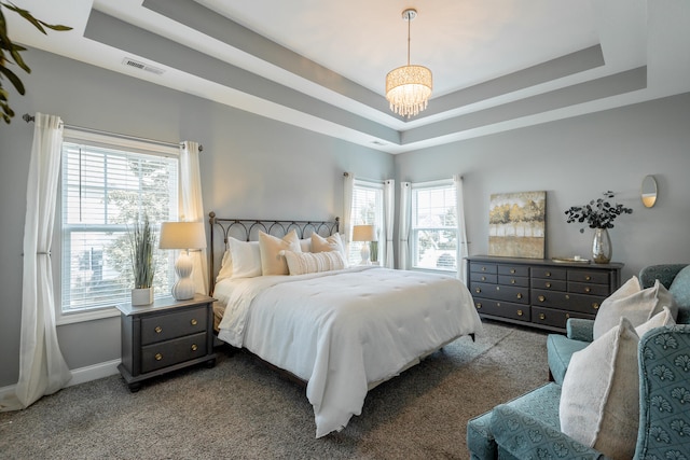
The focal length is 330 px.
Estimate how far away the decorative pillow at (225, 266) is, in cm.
359.1
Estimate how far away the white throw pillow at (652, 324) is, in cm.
123.1
